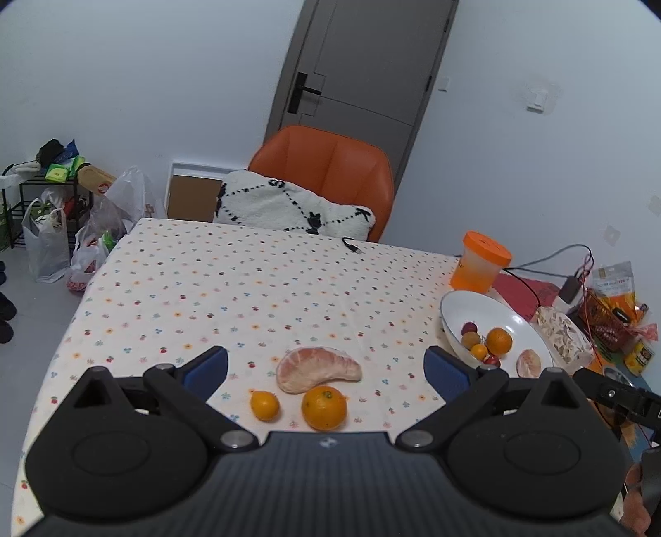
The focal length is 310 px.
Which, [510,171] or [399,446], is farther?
[510,171]

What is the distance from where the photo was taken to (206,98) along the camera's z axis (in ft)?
4.239

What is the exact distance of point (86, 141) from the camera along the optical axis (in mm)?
1172

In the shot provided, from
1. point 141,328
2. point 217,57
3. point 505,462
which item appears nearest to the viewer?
point 505,462

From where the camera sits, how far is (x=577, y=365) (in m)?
0.382

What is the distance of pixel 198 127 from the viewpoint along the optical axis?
4.477 feet

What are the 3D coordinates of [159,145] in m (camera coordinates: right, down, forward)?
(-0.892, -0.693, 1.348)

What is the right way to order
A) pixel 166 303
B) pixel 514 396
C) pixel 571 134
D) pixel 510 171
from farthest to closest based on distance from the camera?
pixel 510 171
pixel 571 134
pixel 166 303
pixel 514 396

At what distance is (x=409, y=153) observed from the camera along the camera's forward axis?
173.9 centimetres

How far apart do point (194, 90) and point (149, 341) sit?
1500 millimetres

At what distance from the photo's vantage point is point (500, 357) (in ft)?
1.259

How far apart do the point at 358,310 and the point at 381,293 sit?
6.7cm

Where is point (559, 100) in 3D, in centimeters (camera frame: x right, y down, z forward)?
(87.3, -66.6, 76.8)

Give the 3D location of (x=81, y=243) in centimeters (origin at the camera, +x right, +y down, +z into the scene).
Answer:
(-126.3, -16.9, 120.0)

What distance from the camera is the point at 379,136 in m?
1.643

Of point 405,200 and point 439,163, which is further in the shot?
point 405,200

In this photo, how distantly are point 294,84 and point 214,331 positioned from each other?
1492mm

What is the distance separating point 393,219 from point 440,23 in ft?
4.375

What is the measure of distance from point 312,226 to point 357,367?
625mm

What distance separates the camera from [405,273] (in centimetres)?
53.8

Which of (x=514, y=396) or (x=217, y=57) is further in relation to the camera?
(x=217, y=57)

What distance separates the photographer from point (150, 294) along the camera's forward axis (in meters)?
0.313

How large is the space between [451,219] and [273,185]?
0.936 m
